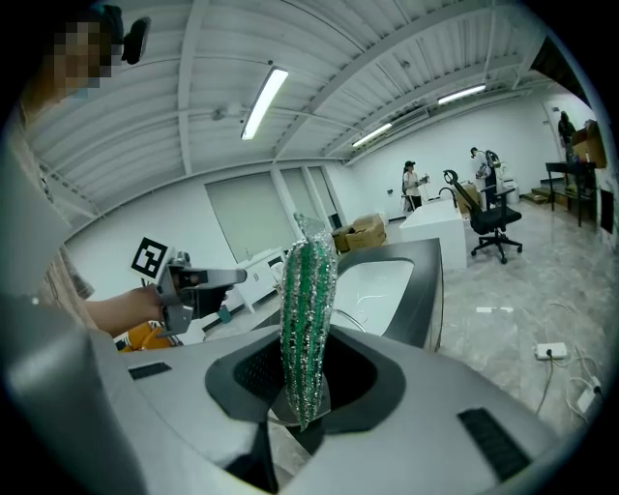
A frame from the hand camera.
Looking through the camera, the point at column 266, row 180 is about 329 centimetres away.
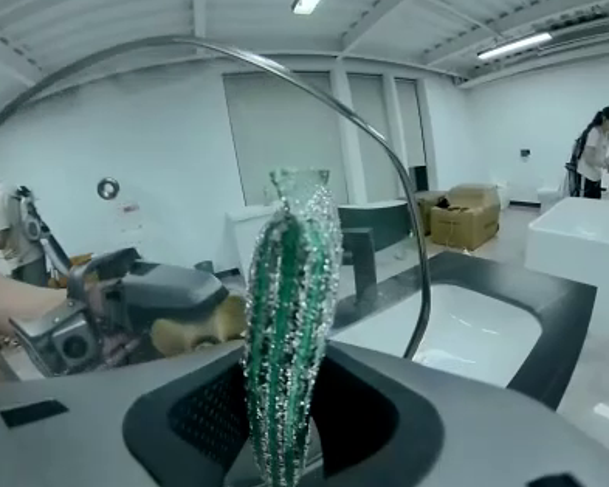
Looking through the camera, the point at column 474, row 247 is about 246 centimetres away.
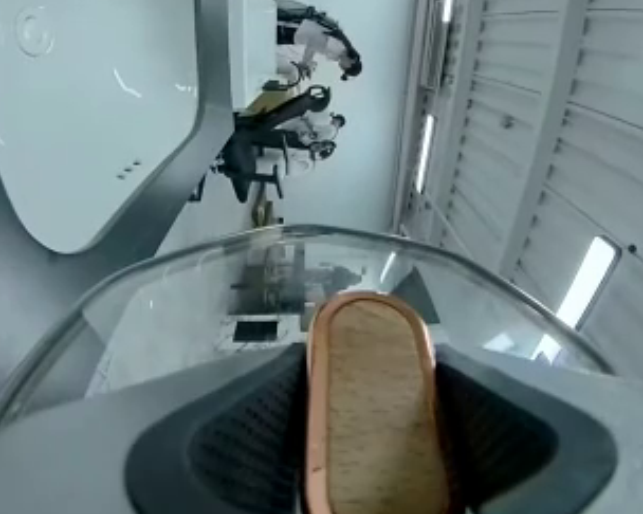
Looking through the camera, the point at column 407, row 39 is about 410 centimetres away.
